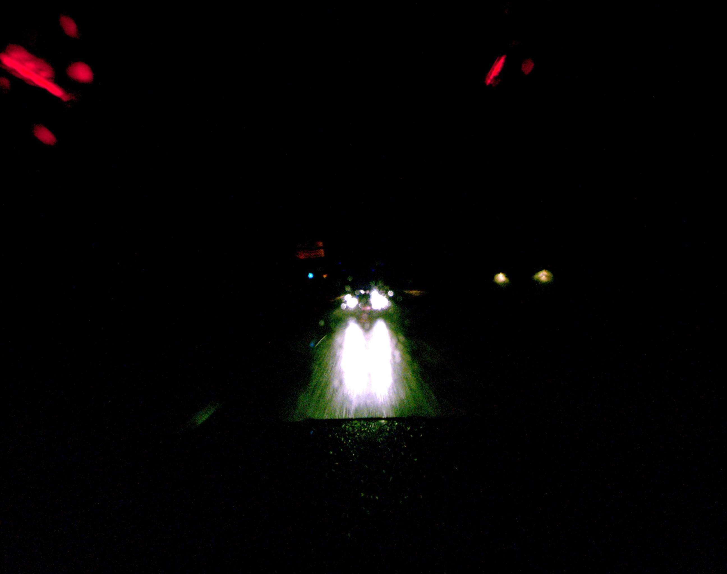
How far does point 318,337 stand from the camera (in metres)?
8.87

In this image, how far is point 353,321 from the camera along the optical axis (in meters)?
13.2

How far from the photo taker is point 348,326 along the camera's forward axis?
1124 cm

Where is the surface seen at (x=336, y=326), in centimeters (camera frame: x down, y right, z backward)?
(163, -124, -1131)

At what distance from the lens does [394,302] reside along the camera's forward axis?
26499mm

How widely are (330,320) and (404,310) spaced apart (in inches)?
245

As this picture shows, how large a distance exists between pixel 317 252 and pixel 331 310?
4.65 m

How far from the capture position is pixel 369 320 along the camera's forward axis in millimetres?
12867

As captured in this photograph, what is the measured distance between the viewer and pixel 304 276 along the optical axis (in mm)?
53480

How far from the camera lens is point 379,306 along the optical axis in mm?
14634

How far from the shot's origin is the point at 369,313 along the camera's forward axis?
16510mm

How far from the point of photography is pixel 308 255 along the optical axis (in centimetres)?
1676

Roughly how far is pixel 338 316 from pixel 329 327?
177 inches

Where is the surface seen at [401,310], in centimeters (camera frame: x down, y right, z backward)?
(144, 258, -1790)

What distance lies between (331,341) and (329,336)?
93cm

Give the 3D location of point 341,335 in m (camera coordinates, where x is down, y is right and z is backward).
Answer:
(1.62, -0.84, -9.04)
